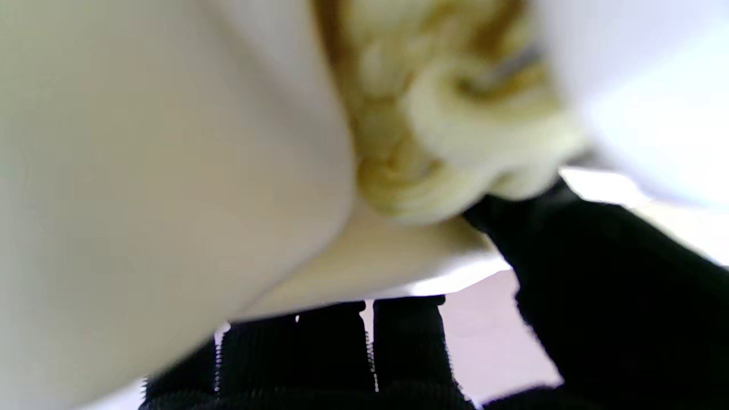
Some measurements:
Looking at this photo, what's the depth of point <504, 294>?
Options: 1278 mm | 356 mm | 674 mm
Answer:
356 mm
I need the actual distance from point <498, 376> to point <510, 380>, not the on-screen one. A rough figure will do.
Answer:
12 mm
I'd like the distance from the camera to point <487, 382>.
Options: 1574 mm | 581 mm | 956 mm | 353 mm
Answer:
353 mm
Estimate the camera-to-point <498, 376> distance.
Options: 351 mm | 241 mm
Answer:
351 mm
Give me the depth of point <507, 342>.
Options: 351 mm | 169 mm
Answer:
351 mm
